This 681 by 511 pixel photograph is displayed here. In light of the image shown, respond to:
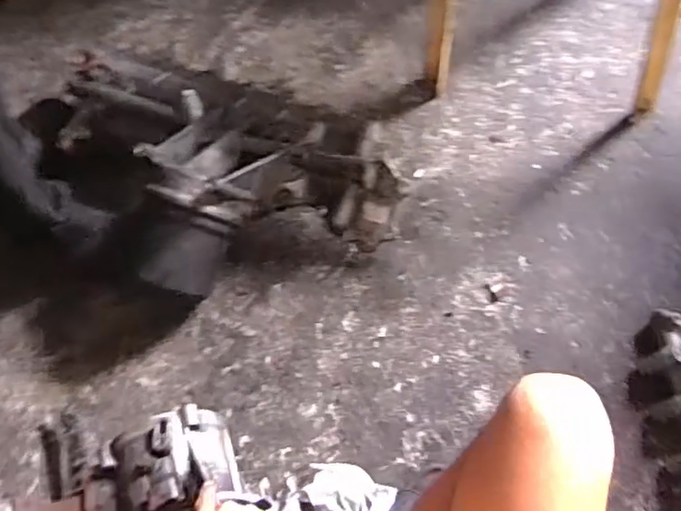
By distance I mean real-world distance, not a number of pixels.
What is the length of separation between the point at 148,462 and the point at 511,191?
72.5 centimetres

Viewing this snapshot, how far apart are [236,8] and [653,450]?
1.22 m

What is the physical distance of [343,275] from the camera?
105.0 centimetres

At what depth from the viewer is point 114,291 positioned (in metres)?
1.05

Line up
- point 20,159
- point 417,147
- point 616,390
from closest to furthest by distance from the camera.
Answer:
point 616,390
point 20,159
point 417,147

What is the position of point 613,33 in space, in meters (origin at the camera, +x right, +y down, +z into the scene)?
(0.566, -0.460, 1.197)

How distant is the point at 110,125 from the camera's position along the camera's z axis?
1.17m

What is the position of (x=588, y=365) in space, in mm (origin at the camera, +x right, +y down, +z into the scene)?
(397, 177, 899)

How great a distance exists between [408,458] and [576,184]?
1.867 ft

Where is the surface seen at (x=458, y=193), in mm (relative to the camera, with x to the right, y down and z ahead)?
(213, -109, 1052)

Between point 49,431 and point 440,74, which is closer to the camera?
point 49,431

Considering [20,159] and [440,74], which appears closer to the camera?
[20,159]

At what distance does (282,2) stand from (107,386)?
0.88 m

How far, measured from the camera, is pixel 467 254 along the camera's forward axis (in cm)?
102.9

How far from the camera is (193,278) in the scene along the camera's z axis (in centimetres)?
97.4

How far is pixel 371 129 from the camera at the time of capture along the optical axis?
104.6 centimetres

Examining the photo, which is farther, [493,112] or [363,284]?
[493,112]

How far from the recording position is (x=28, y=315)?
42.53 inches

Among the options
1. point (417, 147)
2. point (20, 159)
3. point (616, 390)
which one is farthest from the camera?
point (417, 147)

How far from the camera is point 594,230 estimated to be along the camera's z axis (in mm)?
999

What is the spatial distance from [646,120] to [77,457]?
112.5cm

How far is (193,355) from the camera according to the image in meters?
1.02

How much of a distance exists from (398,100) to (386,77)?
66 mm
